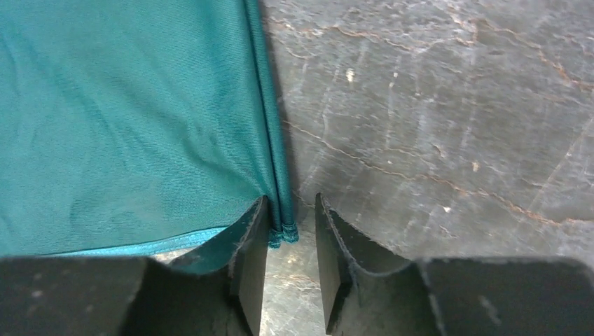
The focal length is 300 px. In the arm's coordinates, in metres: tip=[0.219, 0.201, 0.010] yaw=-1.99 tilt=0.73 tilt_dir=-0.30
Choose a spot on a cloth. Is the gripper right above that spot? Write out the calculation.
Cloth: pixel (143, 150)
Where the gripper would land: (292, 202)
Gap right in the image ≈ -0.077 m
Gap up in the image ≈ 0.025 m
Image right, in the arm's axes = (cos(yaw), sin(yaw)) = (cos(-1.99), sin(-1.99)) = (-0.407, -0.913)
Image up, in the arm's axes = (-sin(yaw), cos(yaw)) = (0.913, -0.407)
Move = gap right × image right + gap up × image up = -0.077 × (-0.407, -0.913) + 0.025 × (0.913, -0.407) = (0.054, 0.060) m
Target = tip + move = (0.219, 0.201) + (0.054, 0.060) = (0.273, 0.261) m
Distance to move = √(0.054² + 0.060²) = 0.081 m
Lined up (within 0.02 m)? 0.081 ≥ 0.02, so no
